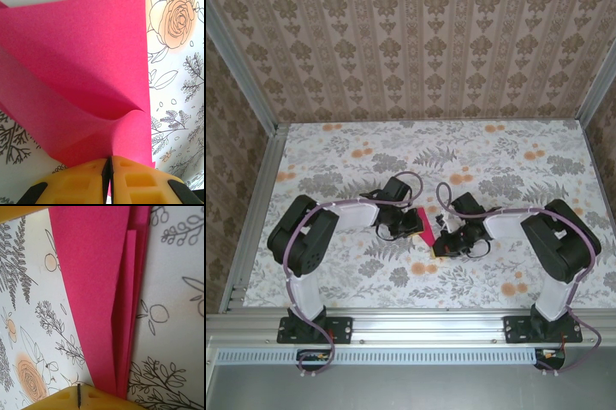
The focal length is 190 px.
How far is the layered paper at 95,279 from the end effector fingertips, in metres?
around 0.06m
